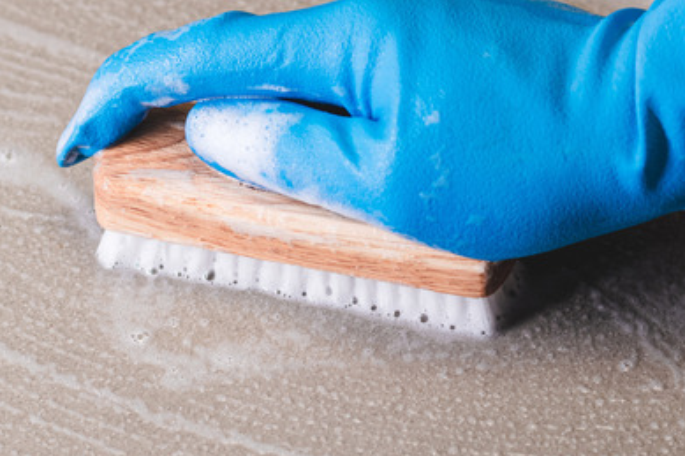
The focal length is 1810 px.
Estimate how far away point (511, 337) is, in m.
0.570
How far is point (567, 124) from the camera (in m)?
0.517
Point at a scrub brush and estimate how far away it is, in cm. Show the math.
Pixel: (277, 242)
Edges: (94, 182), (509, 312)
Size in pixels = √((509 - 94)² + (312 - 182)²) = 435 px
Real size ≈ 13.5 cm
Distance = focal length · real size / size in pixels = 1810 · 13.5 / 435 = 56.2 cm
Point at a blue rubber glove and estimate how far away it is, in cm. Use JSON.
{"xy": [657, 87], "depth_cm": 50.6}
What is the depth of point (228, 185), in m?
0.557
